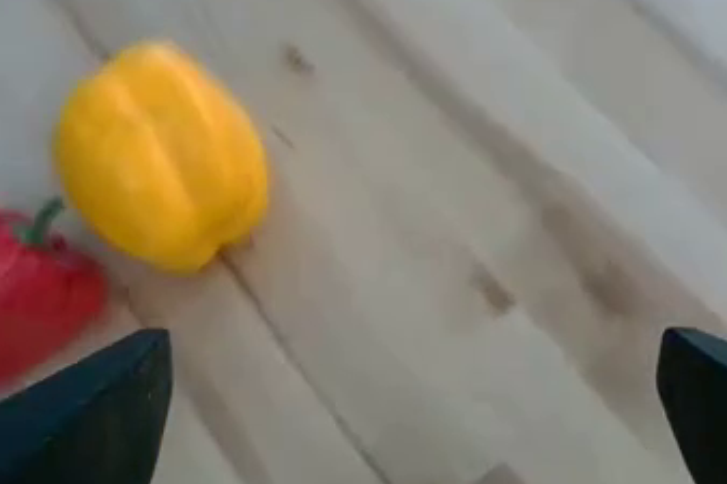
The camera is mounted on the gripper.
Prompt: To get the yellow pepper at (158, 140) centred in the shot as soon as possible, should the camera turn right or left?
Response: left

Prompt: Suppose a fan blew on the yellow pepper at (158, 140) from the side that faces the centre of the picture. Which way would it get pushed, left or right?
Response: left

